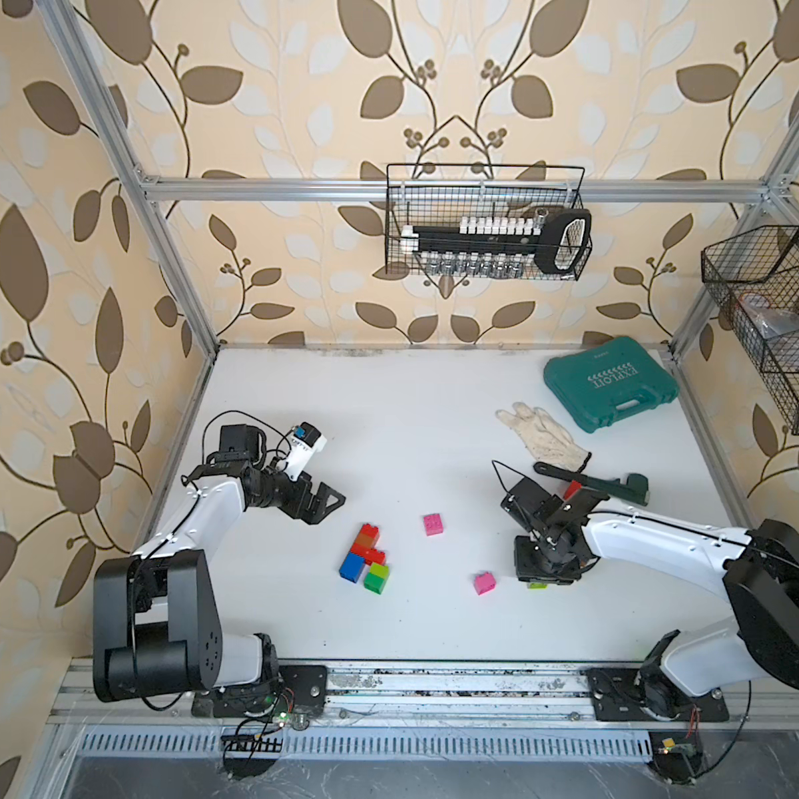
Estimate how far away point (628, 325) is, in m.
1.21
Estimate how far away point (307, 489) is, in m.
0.78
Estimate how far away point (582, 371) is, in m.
1.12
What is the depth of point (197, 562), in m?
0.45
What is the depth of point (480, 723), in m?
0.73
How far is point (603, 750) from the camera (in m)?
0.71
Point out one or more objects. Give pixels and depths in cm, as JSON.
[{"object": "dark blue lego brick", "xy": [352, 567], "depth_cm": 87.9}, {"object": "dark green lego brick", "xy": [373, 582], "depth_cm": 84.5}, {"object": "green plastic tool case", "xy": [599, 382], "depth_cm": 109.0}, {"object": "black pipe wrench", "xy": [636, 486], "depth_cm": 97.4}, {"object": "white work glove", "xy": [545, 439], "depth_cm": 104.5}]
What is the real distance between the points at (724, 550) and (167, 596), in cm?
54.8
